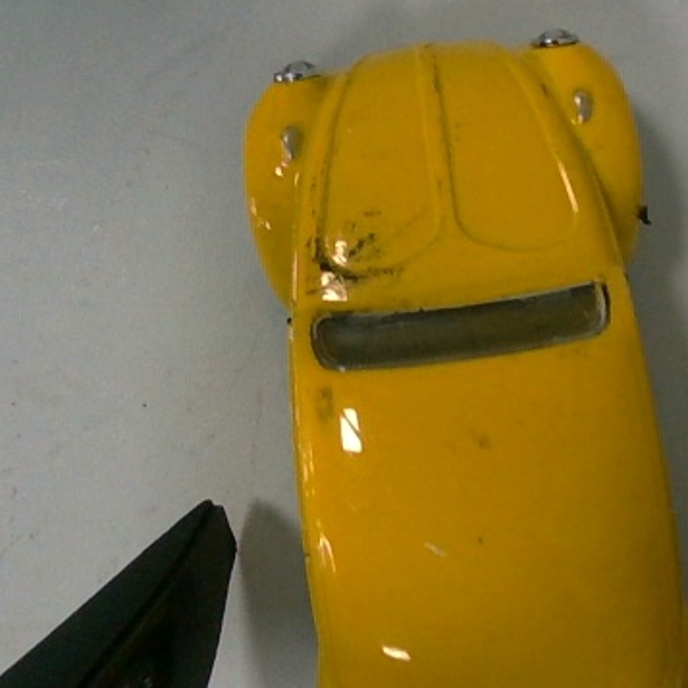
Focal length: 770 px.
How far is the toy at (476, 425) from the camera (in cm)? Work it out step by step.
Real span ~ 3.9 cm
Endpoints: (296, 448), (651, 404)
Span in pixels = sqrt((651 - 296)**2 + (448 - 404)**2) = 358 px
Distance = focal length * real span / span in pixels = 770 * 3.9 / 358 = 8.4 cm
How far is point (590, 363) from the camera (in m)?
0.08
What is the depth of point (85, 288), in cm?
11.3
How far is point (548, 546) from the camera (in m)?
0.08
